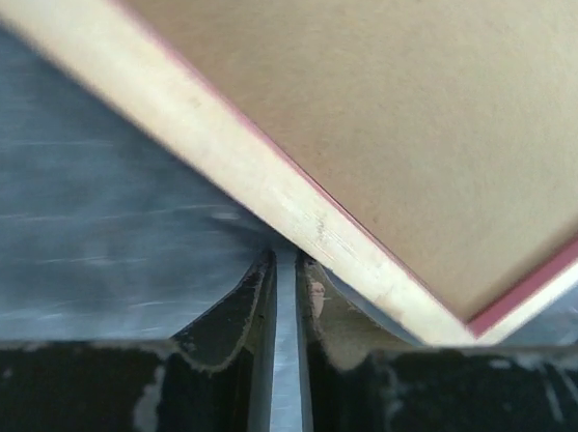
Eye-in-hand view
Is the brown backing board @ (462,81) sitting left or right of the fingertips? right
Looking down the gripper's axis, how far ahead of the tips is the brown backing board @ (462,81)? ~3.1 cm
